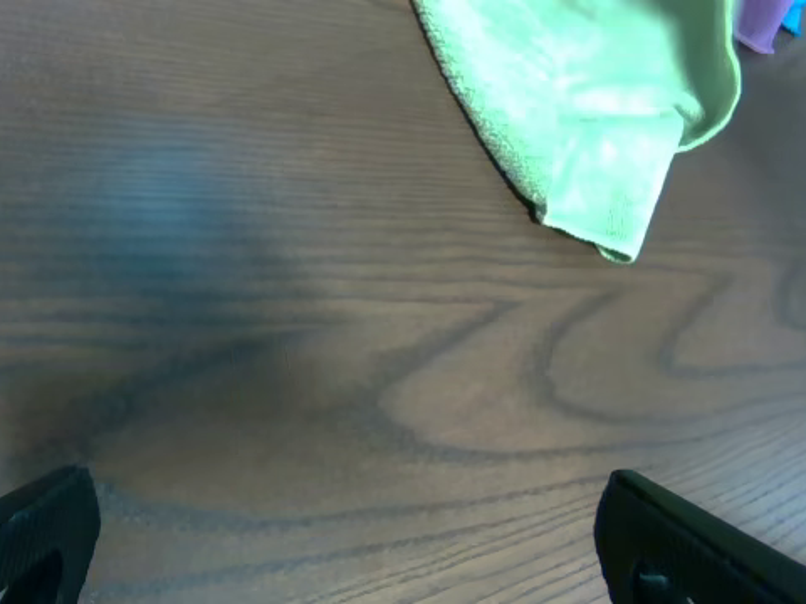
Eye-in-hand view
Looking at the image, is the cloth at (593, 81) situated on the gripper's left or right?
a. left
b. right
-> b.
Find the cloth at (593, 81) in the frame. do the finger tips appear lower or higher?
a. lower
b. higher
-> a.
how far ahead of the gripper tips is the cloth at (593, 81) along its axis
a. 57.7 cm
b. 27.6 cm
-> b.
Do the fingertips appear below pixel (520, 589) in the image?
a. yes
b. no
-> b.
